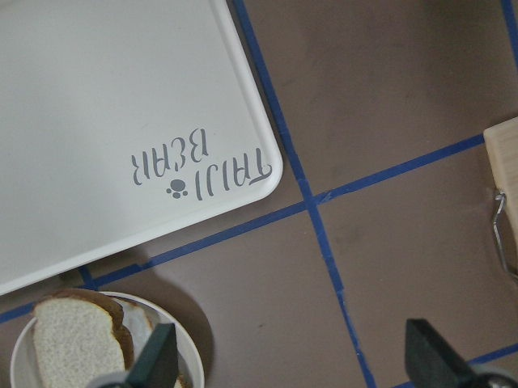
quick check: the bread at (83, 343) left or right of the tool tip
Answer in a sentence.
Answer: To center on the bread at (83, 343), the arm must translate left.
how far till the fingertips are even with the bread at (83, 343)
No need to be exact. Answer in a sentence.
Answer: Looking down the gripper's axis, the fingertips are behind the bread at (83, 343) by 19 cm.
